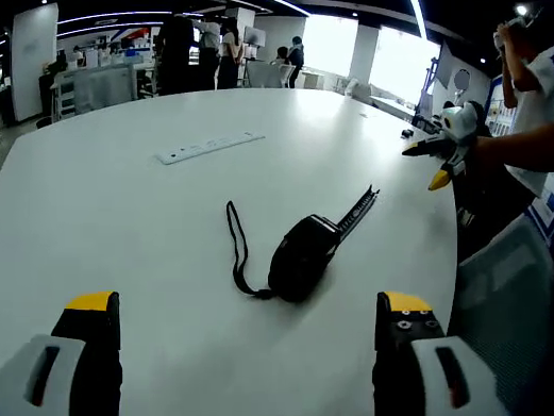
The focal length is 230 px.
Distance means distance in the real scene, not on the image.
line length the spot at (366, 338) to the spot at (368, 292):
0.07 m
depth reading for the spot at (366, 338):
0.21 m
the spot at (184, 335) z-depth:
0.18 m
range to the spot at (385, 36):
3.73 m
